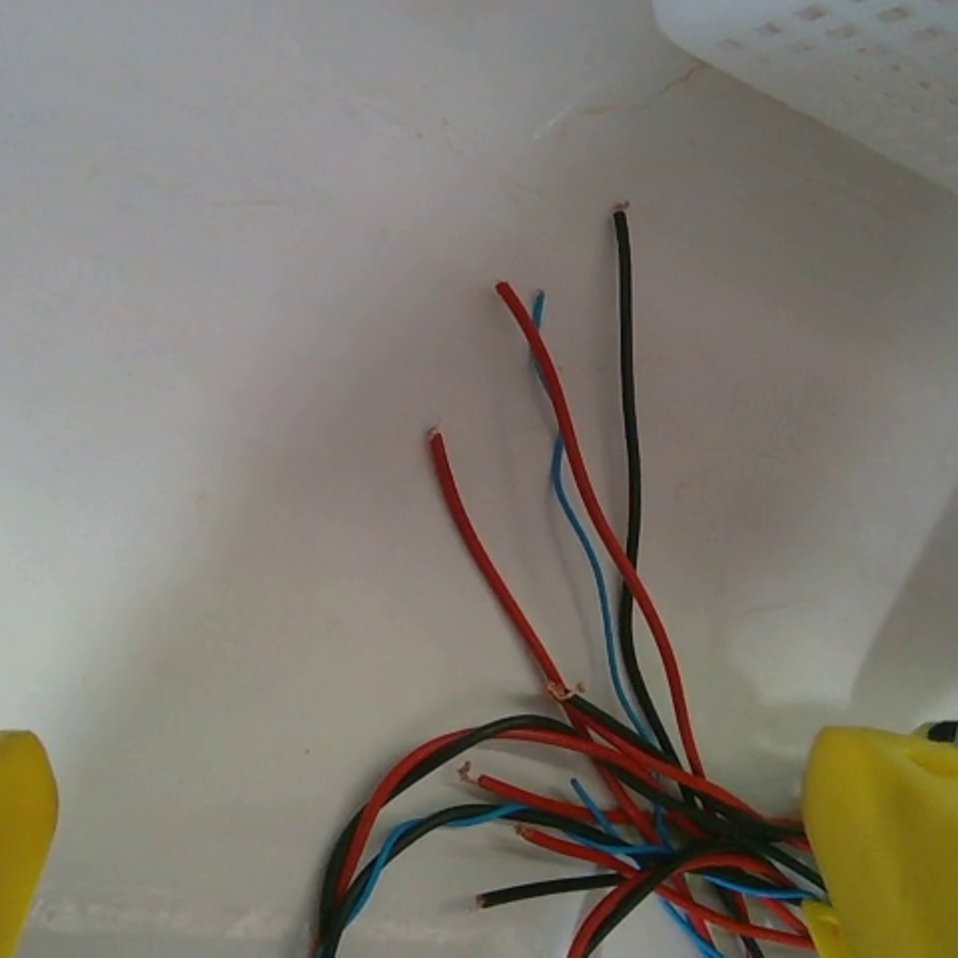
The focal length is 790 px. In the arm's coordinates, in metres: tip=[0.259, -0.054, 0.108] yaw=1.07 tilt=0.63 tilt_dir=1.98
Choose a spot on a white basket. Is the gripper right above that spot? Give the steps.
White basket: at (939, 84)
Spot straight below the gripper: (258, 647)
Error right in the picture ≈ 0.155 m
Error up in the picture ≈ 0.134 m
Picture right, in the arm's axes = (cos(yaw), sin(yaw)) = (cos(1.07), sin(1.07)) = (0.480, 0.877)
Picture up, in the arm's axes = (-sin(yaw), cos(yaw)) = (-0.877, 0.480)
Move = error right · picture right + error up · picture up = 0.155 · (0.480, 0.877) + 0.134 · (-0.877, 0.480) = (-0.043, 0.200) m
New position = tip + move = (0.259, -0.054) + (-0.043, 0.200) = (0.216, 0.146) m
Length of the move = √((-0.043)² + 0.200²) = 0.205 m
Lined up (within 0.02 m)? 0.205 ≥ 0.02, so no
